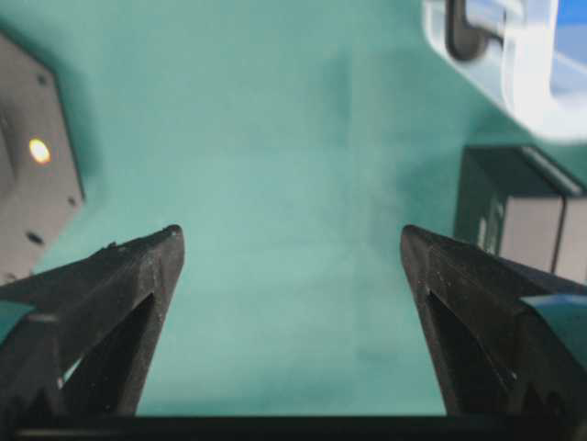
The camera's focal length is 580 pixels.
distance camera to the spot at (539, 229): 33.2 centimetres.
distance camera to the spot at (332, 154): 40.3 centimetres.
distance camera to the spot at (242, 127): 39.2 centimetres.
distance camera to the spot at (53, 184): 38.4 centimetres.
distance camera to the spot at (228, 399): 49.5 centimetres.
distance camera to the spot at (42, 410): 8.9 centimetres.
